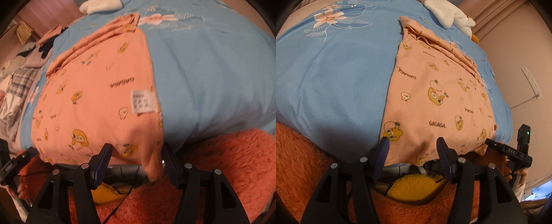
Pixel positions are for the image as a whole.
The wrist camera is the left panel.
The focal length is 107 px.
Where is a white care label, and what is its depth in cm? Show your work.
Location: (141, 101)
Opposite edges: (130, 102), (157, 102)
Size in the image = 157 - 130 = 27 px
Actual size ≈ 2.4 cm
Depth = focal length · actual size / size in the image = 107 · 2.4 / 27 = 9.5 cm
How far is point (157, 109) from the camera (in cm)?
9.5
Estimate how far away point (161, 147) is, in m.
0.100
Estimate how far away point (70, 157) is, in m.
0.145
